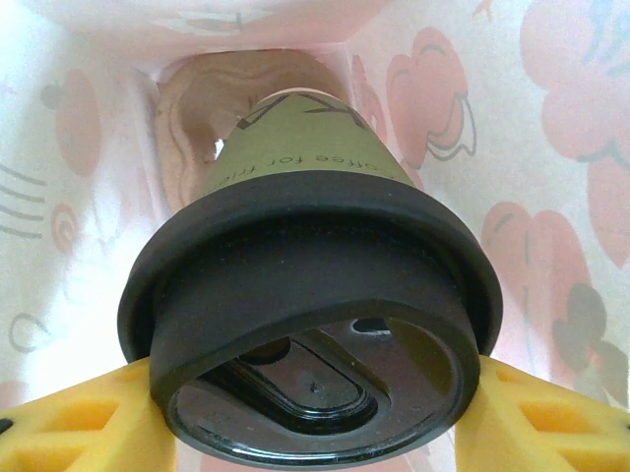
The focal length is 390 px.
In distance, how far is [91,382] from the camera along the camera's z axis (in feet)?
0.254

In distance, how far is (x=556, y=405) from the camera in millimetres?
70

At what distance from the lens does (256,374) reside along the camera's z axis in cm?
8.2

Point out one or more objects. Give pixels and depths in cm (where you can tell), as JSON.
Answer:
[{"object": "black lid", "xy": [295, 284], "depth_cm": 6.5}, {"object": "red-and-white bag", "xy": [551, 147]}, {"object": "takeout coffee", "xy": [295, 162], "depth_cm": 8.7}]

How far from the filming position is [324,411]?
3.65 inches

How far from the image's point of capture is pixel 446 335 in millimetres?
70

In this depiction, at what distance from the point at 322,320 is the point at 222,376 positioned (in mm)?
28

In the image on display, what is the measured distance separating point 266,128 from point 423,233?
57mm

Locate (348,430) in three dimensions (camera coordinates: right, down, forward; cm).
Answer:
(0.9, 4.7, 9.3)

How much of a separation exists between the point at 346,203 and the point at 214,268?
0.090 ft

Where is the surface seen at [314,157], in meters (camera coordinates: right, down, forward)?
(0.001, -0.018, 0.088)

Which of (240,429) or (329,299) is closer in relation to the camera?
(329,299)

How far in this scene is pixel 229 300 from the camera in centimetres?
6.7

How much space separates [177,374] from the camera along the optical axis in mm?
66

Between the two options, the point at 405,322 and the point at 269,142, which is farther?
the point at 269,142

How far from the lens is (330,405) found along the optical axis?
0.302 ft

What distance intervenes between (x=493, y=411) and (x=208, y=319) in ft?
0.183
